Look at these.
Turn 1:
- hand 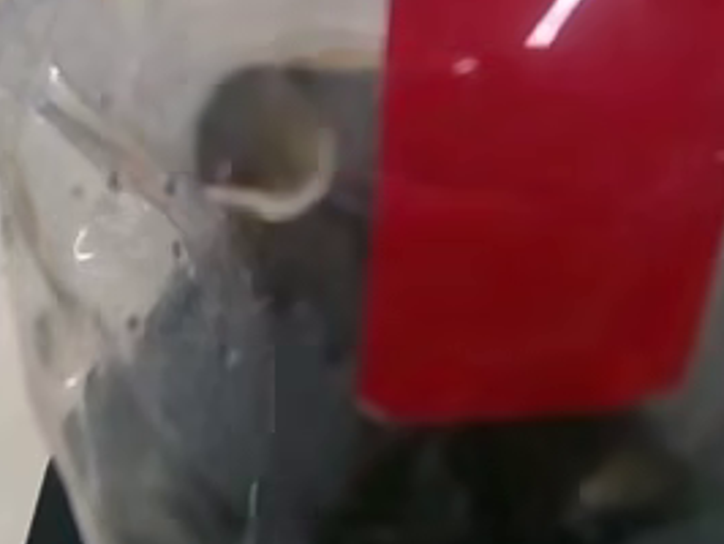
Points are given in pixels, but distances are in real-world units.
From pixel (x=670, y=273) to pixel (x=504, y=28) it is 1.8 cm.
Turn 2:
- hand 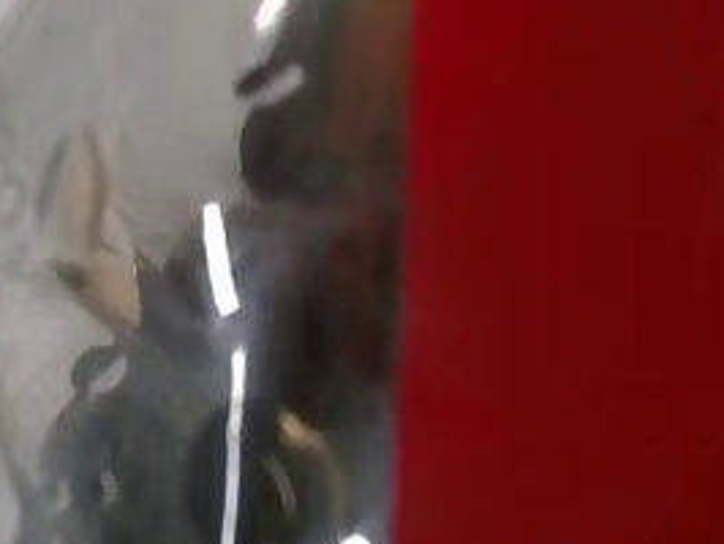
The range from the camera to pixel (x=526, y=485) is 6.9 cm.
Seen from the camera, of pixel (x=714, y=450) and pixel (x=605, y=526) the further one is pixel (x=714, y=450).
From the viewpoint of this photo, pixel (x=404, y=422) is 7.4 cm away.
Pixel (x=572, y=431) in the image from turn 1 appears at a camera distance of 6.6 cm.
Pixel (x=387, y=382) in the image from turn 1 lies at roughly 6.8 cm from the camera.
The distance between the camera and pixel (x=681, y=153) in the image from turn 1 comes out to 6.8 cm.
